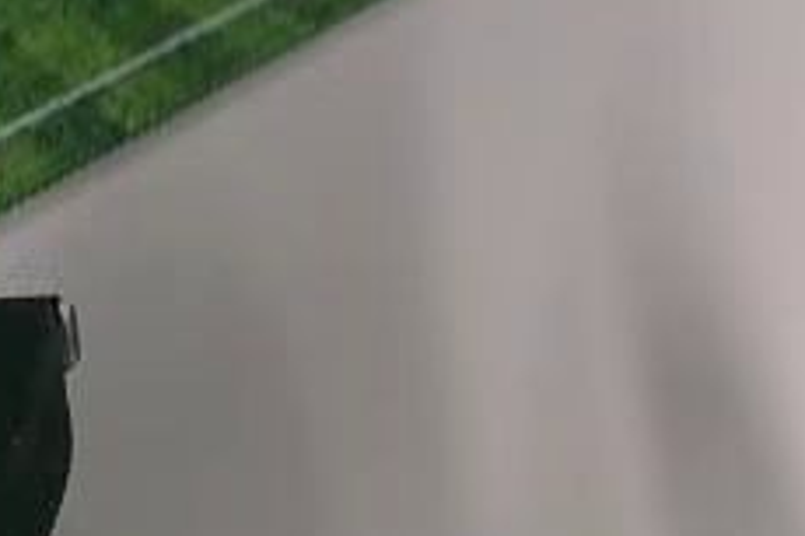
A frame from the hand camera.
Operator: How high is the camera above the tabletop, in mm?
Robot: 136 mm.
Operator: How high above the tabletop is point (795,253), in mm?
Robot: 0 mm.
